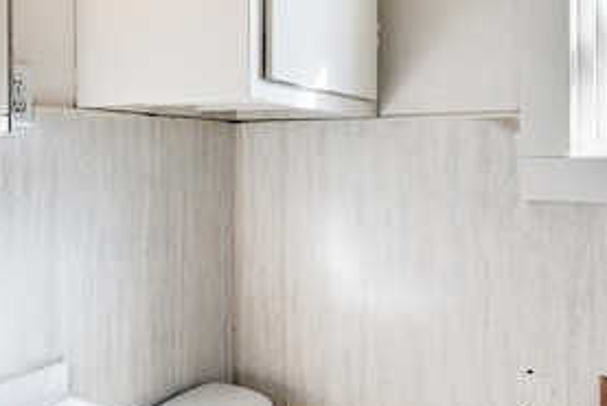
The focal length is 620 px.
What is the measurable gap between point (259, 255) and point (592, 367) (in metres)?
0.75

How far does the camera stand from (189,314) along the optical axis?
1512 mm

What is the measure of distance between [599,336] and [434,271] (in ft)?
1.04

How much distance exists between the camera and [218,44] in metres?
0.99

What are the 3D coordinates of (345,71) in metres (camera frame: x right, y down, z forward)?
(0.08, -0.27, 1.31)

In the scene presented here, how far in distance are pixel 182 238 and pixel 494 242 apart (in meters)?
0.68

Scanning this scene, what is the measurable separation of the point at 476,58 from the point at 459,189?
0.29 m

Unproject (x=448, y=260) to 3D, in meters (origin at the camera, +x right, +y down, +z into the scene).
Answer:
(0.30, 0.12, 1.49)

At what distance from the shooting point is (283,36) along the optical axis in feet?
3.46

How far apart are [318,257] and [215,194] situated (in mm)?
301

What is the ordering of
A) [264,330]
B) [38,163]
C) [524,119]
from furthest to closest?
[264,330]
[524,119]
[38,163]

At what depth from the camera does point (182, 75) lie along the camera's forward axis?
102 cm

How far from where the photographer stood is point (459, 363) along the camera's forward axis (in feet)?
4.91

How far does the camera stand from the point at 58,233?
1115 mm

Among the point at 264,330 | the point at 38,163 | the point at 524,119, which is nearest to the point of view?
the point at 38,163

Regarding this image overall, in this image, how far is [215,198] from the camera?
1.60 meters

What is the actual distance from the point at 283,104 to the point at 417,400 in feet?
2.66

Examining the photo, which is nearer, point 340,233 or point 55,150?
point 55,150

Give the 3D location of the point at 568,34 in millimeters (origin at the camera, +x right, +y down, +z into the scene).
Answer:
(500, -336, 1352)

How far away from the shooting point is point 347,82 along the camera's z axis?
4.35 feet

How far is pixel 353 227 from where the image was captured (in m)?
1.57

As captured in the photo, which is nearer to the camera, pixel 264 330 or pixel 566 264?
pixel 566 264
